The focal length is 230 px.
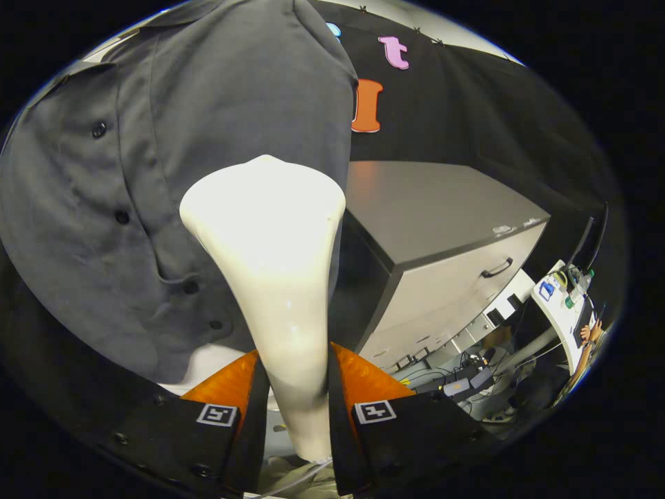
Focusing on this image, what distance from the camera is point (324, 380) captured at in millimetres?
114

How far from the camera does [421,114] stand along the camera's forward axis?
0.989 metres

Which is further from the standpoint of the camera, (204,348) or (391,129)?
(391,129)

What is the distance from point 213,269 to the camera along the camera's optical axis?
21.6 cm

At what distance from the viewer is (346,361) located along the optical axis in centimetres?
11.8

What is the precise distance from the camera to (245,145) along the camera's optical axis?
0.541 feet

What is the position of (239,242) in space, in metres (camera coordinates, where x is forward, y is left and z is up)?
(0.108, 0.047, 0.005)

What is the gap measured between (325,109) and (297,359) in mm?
228

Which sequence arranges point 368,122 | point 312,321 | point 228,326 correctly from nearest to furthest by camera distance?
point 312,321 < point 228,326 < point 368,122

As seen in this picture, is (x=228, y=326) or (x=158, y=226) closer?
(x=158, y=226)

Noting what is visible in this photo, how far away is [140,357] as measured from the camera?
20.1 cm

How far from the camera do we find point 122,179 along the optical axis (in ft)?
0.391

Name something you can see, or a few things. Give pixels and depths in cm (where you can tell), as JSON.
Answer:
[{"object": "garment steamer", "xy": [272, 277], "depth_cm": 10.8}, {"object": "dark grey shirt", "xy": [160, 172], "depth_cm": 14.0}, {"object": "grey cabinet", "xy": [444, 236], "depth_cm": 25.6}, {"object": "dark drawer handle", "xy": [496, 267]}]

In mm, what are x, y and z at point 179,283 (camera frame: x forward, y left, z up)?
(192, 156, -39)

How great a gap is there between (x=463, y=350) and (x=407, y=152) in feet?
4.124

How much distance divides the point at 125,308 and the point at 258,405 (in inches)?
9.10

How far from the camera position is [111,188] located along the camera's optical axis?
115 mm

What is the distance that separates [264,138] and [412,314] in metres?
0.333
